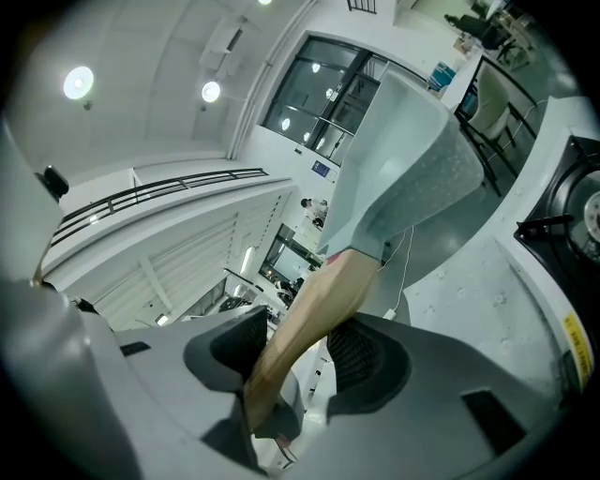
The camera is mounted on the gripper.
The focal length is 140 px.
<question>Quick one: depth of point (x=179, y=292)? Measure in m.</question>
<answer>around 2.51 metres</answer>
<question>Along the viewing direction, how far away is point (x=426, y=257)? Measure in m.</question>
<answer>around 1.19 metres</answer>
<question>i need the depth for point (x=288, y=157)
Measure in m.</question>
<answer>around 3.91 metres</answer>
<question>Range to point (x=316, y=171)? Measure in m.</question>
<answer>around 3.78 metres</answer>
<question>Compared with point (x=279, y=130), is point (x=209, y=254) farther from the camera? Reply YES or NO.</question>
<answer>NO</answer>
